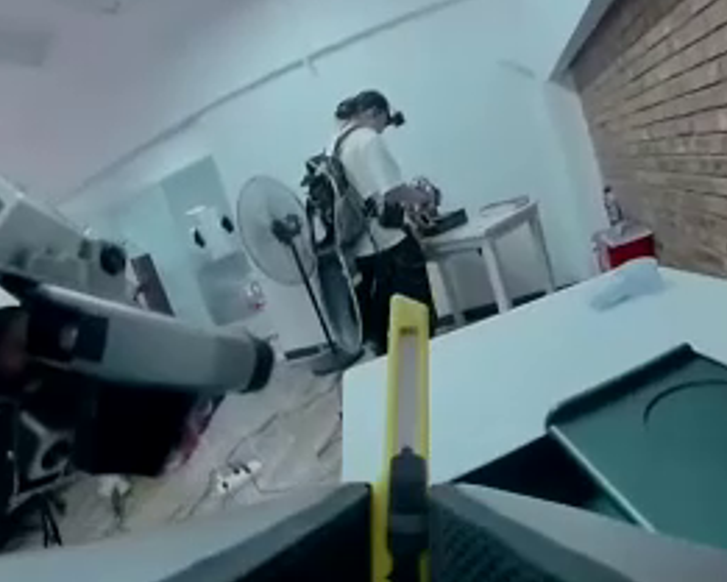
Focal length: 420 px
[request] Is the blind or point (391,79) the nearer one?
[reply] The camera can't see the blind from here.
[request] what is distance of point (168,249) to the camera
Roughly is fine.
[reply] Approx. 11 ft.
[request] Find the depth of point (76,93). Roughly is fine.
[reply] Approx. 10 ft.
